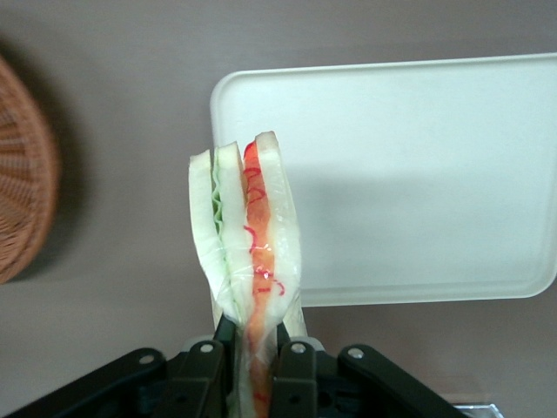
Q1. The tray located at <418, 174> vs the sandwich located at <248, 236>, which is nearer the lens?
(A) the sandwich (B) the tray
A1. A

Q2. What depth would a depth sensor at the camera report for the bare brown counter located at <114, 288>?
(A) 0.252 m (B) 0.676 m (C) 1.106 m (D) 0.413 m
A2. D

Q3. Which is closer to the camera if you compare the woven basket located at <22, 174> and the spot at <425, 380>?
(A) the spot at <425, 380> (B) the woven basket located at <22, 174>
A3. B

Q4. How far away from the viewer does the spot at <400, 205> sit?
(A) 0.107 m (B) 0.374 m (C) 0.200 m
A4. B

Q5. Looking at this photo, what's the depth of the spot at <506, 253>?
(A) 0.750 m (B) 0.388 m
A5. B

